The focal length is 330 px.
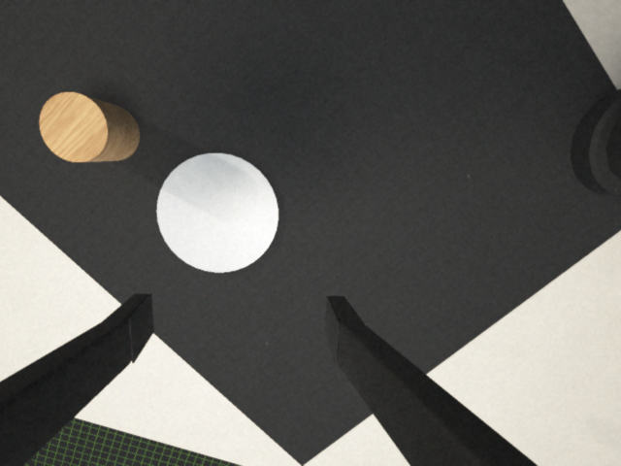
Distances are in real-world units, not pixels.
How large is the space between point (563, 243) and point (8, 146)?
0.493 m

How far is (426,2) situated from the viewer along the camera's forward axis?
26.7cm

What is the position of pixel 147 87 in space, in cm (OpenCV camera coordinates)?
(-13.2, -11.7, 25.2)

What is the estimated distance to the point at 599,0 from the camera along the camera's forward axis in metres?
0.286

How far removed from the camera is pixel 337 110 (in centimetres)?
27.6

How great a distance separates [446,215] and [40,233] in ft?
1.187

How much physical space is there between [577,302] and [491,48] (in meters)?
0.251

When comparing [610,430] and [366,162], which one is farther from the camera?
[610,430]

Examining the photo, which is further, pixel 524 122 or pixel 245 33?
pixel 524 122

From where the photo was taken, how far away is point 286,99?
0.882 feet

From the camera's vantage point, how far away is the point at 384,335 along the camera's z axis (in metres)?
0.332

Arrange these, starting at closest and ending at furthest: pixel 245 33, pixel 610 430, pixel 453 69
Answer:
pixel 245 33 < pixel 453 69 < pixel 610 430

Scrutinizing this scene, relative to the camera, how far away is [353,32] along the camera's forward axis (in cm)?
26.5

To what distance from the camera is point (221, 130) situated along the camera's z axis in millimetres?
267

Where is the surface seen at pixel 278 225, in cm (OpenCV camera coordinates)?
(-2.9, -0.6, 29.2)

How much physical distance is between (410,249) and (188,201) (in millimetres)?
204

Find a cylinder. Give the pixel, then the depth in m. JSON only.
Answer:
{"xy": [87, 129], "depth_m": 0.202}

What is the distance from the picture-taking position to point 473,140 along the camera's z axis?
0.978ft

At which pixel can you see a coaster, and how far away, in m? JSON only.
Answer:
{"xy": [217, 213], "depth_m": 0.278}
